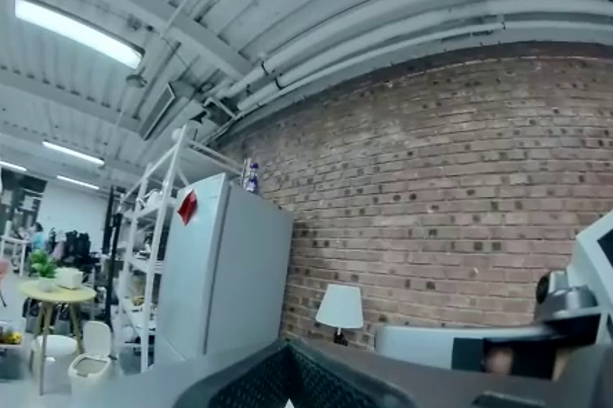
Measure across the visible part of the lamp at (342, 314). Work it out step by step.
Physical size ≈ 19.6 cm
Endpoints: (316, 314), (362, 314)
Size in the image = 362 - 316 = 46 px
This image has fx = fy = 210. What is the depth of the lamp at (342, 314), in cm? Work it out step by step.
Depth = focal length * physical size / size in the image = 210 * 19.6 / 46 = 89.5 cm
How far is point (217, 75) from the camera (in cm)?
174.7
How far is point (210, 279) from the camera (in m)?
0.83
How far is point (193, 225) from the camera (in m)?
0.95
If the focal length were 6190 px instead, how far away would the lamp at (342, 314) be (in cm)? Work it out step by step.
Depth = focal length * physical size / size in the image = 6190 * 19.6 / 46 = 2637.5 cm
